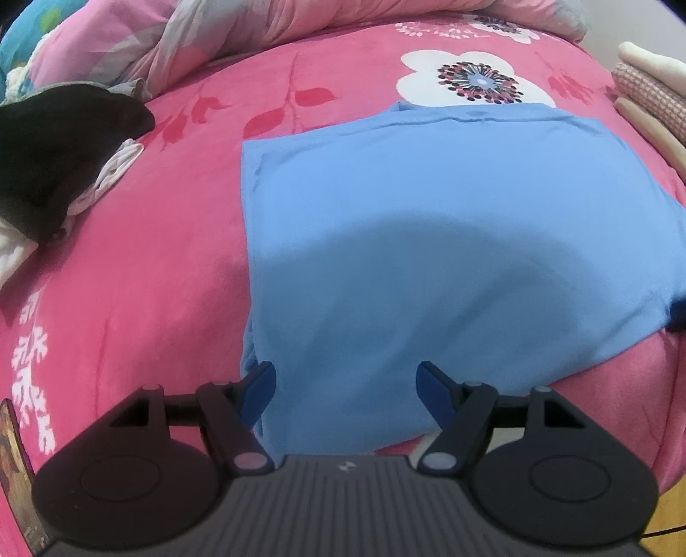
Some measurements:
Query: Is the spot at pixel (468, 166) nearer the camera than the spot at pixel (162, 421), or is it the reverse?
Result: spot at pixel (162, 421)
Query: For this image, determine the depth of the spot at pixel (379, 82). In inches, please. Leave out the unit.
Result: 13.0
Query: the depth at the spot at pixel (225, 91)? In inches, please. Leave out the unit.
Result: 13.8
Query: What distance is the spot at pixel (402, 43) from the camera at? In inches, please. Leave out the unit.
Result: 15.2
